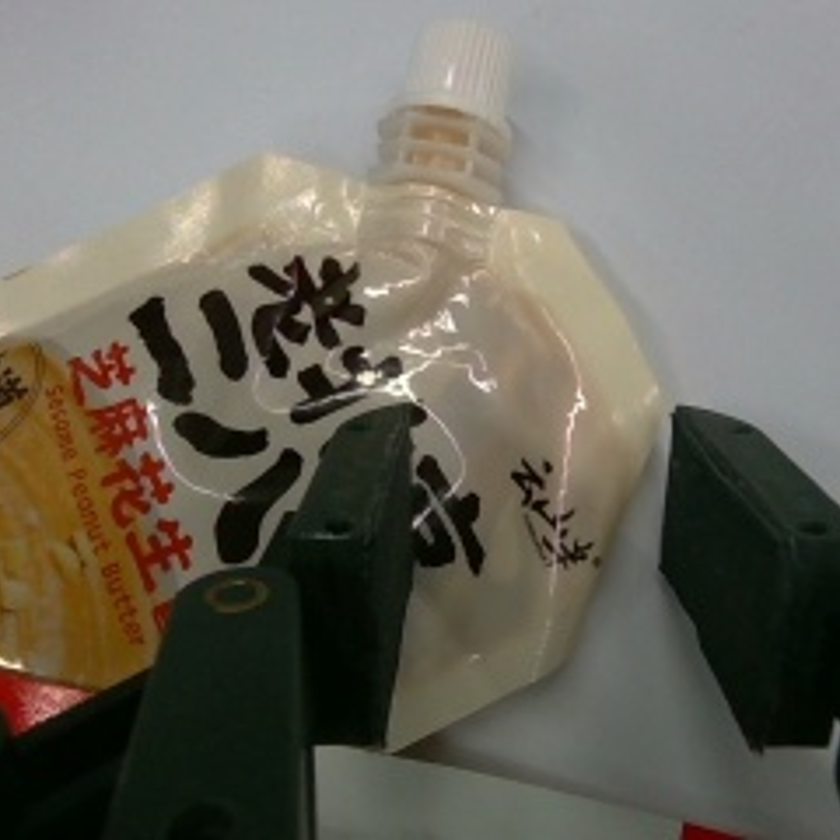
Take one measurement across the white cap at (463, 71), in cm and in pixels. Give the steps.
Physical size ≈ 1.6 cm
Opposite edges: (416, 59), (507, 83)
Size in pixels = sqrt((507 - 416)^2 + (83 - 59)^2) = 94 px
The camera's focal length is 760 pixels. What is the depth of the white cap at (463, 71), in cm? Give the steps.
Depth = focal length * physical size / size in pixels = 760 * 1.6 / 94 = 12.9 cm
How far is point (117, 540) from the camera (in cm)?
10.1
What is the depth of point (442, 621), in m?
0.10
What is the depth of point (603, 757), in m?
0.10
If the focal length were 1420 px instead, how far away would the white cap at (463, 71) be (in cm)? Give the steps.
Depth = focal length * physical size / size in pixels = 1420 * 1.6 / 94 = 24.2 cm
